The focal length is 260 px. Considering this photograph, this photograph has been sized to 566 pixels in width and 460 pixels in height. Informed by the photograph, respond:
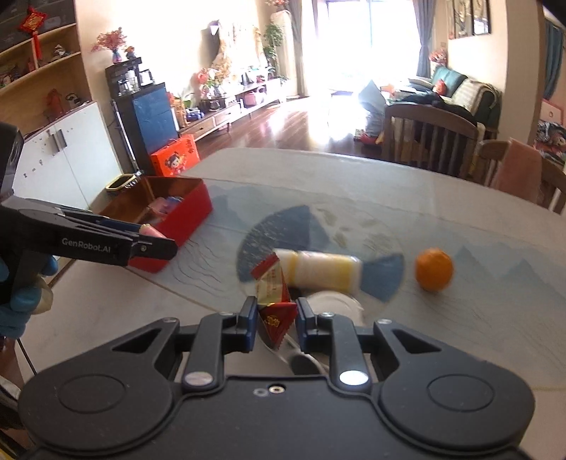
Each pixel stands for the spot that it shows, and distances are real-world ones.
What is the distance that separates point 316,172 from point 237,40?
142.67 inches

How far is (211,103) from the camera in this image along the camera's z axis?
280.1cm

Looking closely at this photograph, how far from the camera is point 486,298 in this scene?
27.0 cm

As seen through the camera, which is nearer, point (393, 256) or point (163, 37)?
point (393, 256)

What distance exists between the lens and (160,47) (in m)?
2.01

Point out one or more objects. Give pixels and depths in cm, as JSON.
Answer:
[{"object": "box", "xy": [180, 219], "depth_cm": 40.7}]

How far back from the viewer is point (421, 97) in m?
1.75

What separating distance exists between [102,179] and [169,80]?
4.654 ft

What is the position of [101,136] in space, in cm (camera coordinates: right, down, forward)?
(-135.6, -82.7, 158.8)

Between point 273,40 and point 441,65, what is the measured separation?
9.070 feet

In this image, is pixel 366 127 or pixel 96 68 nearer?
pixel 96 68

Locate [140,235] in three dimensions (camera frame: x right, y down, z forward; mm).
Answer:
(-105, -6, 185)

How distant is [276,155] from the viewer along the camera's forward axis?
0.64 meters

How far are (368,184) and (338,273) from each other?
0.28 meters

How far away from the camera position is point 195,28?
7.587ft

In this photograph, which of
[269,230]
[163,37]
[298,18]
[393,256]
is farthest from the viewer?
[298,18]

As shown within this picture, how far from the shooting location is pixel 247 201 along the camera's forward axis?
495mm

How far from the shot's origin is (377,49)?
3352 mm
